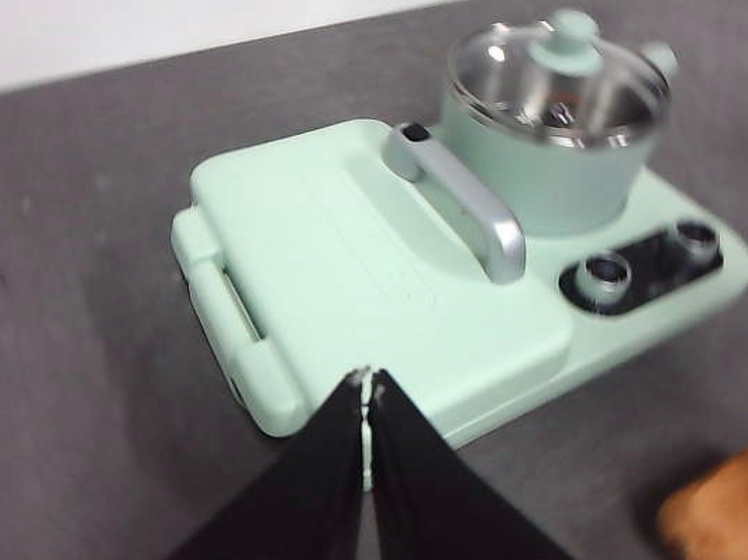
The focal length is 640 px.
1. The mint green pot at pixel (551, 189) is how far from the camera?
432 mm.
